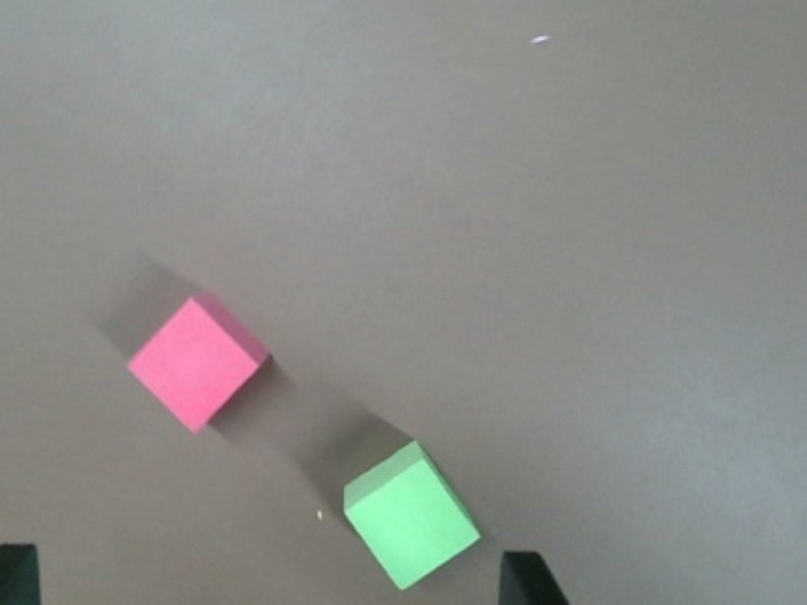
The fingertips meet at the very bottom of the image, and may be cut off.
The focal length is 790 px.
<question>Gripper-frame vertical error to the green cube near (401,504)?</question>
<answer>Down: 9 cm.</answer>
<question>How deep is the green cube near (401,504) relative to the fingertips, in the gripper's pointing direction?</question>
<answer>Approximately 30 cm.</answer>
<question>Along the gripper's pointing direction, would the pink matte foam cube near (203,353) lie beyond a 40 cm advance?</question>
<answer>No.</answer>
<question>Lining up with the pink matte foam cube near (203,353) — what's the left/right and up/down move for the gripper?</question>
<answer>Left: 6 cm, then up: 0 cm.</answer>
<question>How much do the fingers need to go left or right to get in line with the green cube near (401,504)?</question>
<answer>Right: 6 cm.</answer>
